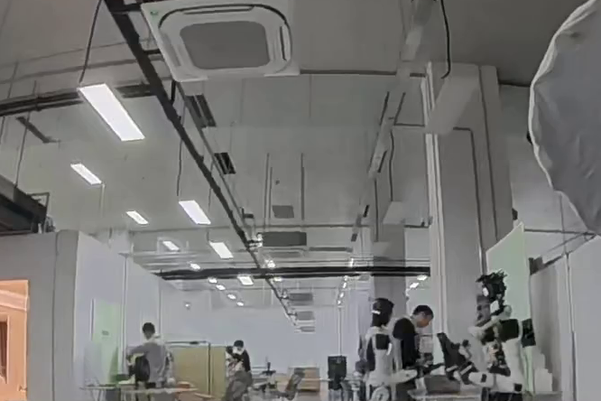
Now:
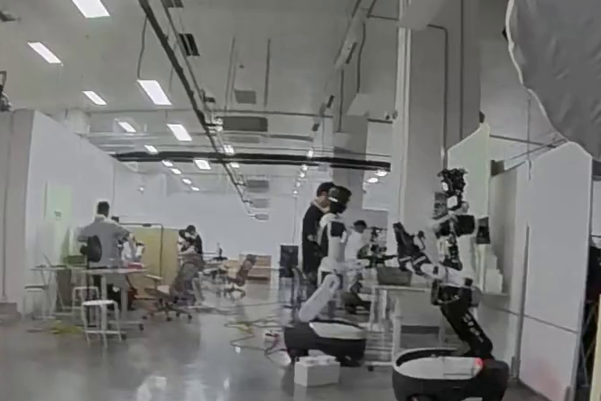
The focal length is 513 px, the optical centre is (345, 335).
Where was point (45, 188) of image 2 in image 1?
[92, 307]
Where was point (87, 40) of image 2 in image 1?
[125, 161]
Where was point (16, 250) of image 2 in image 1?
[65, 368]
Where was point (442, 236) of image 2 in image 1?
[487, 342]
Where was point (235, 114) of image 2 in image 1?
[275, 229]
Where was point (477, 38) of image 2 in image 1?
[502, 135]
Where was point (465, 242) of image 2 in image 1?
[510, 347]
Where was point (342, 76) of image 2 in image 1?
[375, 185]
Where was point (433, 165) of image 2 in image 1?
[472, 268]
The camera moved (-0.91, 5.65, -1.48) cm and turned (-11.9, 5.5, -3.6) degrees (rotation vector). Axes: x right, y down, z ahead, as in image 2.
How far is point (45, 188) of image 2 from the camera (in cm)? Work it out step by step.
In image 1: (92, 307)
Lens distortion: too large to triangulate
Depth by eye: about 648.3 cm
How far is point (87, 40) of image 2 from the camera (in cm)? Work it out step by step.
In image 1: (125, 161)
Lens distortion: too large to triangulate
Depth by eye: about 635.0 cm
